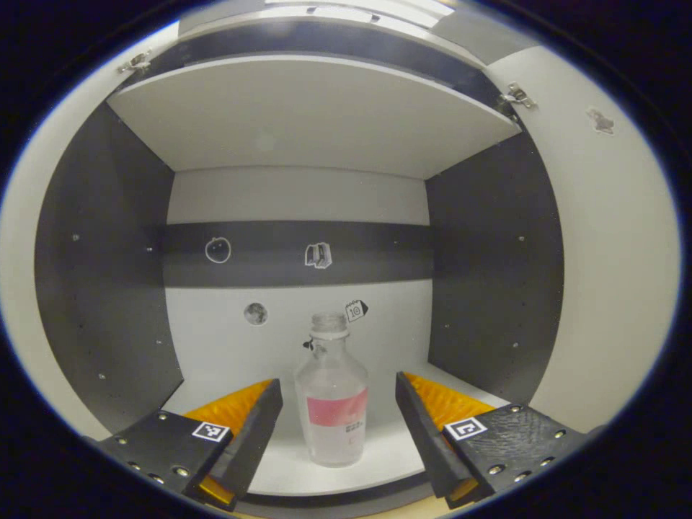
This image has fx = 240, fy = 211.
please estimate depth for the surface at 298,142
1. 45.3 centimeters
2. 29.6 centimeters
2
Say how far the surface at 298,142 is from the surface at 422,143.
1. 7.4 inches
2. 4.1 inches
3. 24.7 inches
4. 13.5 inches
1
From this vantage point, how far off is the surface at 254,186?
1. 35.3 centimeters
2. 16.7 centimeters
1
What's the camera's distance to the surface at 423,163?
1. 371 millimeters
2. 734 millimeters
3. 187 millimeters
1
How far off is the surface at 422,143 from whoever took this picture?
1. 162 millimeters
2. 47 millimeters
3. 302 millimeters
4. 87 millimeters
3
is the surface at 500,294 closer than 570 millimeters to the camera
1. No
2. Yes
2
